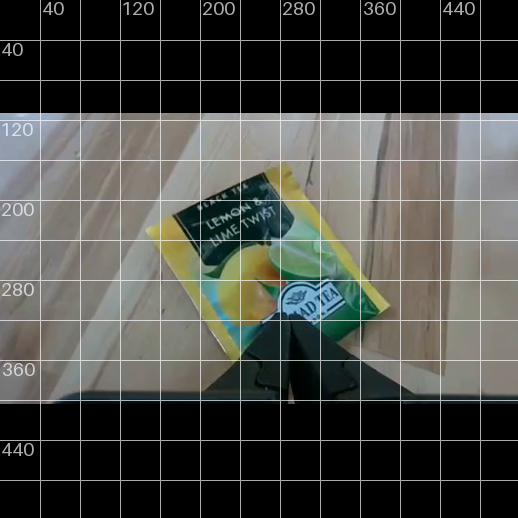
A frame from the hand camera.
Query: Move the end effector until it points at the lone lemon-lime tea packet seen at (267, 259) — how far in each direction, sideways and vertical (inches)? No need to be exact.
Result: Left: 0 inches, up: 1 inch
